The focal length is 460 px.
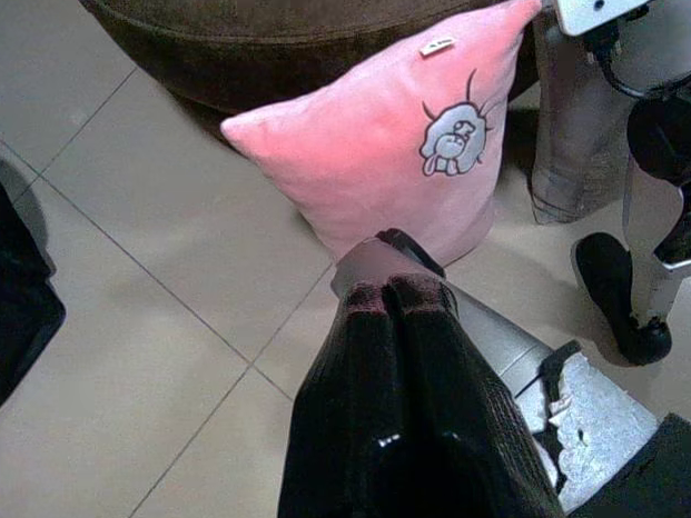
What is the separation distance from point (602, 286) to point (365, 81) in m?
0.471

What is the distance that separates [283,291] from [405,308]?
2.134 feet

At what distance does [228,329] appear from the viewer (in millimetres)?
718

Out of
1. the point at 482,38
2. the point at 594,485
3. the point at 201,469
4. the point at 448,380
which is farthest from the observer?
the point at 201,469

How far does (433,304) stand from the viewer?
76mm

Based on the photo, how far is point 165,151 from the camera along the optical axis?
0.833 m

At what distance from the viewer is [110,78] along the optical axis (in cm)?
88.8

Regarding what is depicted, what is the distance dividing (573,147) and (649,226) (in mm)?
130

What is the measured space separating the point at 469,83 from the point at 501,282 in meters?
0.371

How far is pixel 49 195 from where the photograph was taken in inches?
33.32

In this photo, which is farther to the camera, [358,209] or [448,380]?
[358,209]

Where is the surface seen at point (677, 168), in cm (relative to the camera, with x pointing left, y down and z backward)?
(-28.1, -7.7, -38.2)

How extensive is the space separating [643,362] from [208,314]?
0.633m

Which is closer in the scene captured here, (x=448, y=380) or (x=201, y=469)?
(x=448, y=380)

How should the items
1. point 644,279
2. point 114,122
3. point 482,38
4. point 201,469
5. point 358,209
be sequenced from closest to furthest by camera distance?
point 482,38, point 358,209, point 644,279, point 201,469, point 114,122

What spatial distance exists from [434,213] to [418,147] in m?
0.101

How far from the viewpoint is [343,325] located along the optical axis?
0.077m

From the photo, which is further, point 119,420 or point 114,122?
point 114,122

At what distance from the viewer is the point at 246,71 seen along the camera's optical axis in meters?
0.465

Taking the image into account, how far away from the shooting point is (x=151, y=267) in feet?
2.540

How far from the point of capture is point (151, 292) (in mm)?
760

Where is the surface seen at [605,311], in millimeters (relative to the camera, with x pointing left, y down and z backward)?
(-364, 74, -631)

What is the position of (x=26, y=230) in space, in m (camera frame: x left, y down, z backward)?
(0.579, -0.051, -0.820)
